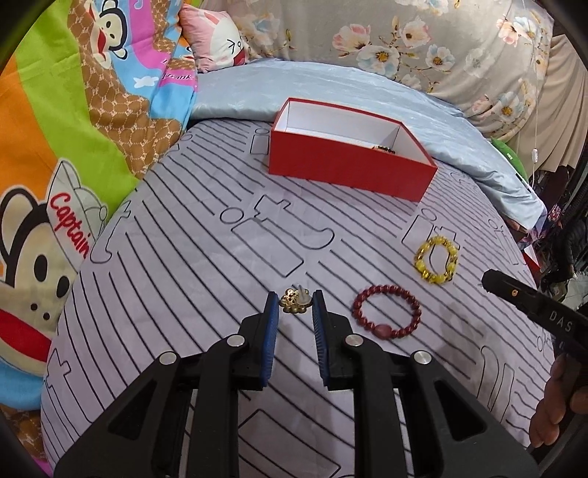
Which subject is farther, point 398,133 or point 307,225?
point 398,133

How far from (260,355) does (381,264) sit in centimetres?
18.2

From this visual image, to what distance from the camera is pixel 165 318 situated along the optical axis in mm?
157

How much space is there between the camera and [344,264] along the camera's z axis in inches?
8.48

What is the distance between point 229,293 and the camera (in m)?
0.182

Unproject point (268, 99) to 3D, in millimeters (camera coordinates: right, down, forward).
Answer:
(-55, -302, 423)

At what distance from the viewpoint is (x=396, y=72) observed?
86.8cm

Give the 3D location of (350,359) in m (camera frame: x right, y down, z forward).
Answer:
(0.020, 0.042, 0.070)

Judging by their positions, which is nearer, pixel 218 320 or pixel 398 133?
pixel 218 320

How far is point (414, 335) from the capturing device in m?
0.172

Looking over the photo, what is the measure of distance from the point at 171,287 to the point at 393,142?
45.8 centimetres

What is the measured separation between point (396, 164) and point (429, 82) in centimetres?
113.7

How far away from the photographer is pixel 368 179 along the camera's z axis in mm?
286

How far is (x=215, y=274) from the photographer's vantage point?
191 millimetres

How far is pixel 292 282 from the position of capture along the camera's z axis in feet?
0.644

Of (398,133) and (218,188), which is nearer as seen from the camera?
(218,188)

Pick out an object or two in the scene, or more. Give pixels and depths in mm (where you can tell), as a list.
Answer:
- open red box (349, 177): 287 mm
- floral quilt (441, 44)
- small gold flower earring (290, 303): 126 mm
- striped bedsheet (206, 265): 195 mm
- cartoon monkey quilt (74, 147)
- dark red bead bracelet (388, 311)

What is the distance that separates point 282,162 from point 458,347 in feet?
0.983
